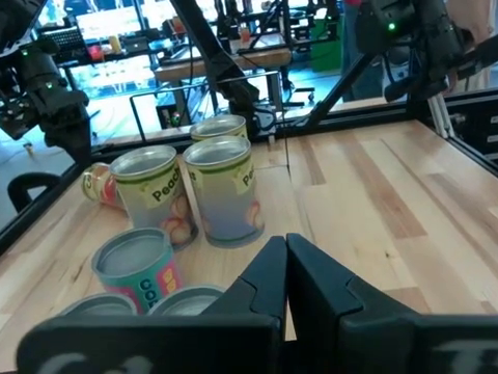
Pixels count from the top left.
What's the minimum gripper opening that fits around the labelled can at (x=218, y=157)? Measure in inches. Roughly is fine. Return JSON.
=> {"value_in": 2}
